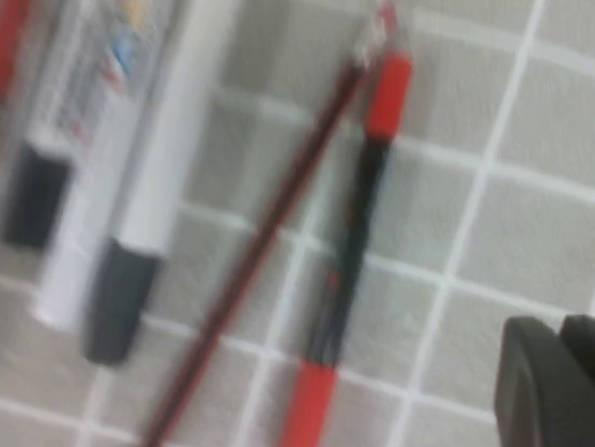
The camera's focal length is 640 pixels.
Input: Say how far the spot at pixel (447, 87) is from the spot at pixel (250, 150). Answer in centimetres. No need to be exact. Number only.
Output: 7
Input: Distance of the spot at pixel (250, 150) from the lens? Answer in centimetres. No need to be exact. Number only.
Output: 22
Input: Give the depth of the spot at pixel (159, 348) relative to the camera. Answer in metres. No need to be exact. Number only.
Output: 0.22
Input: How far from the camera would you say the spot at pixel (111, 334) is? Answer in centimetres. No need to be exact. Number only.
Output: 20
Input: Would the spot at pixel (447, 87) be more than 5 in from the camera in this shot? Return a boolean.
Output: true
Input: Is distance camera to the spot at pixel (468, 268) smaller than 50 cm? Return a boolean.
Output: true
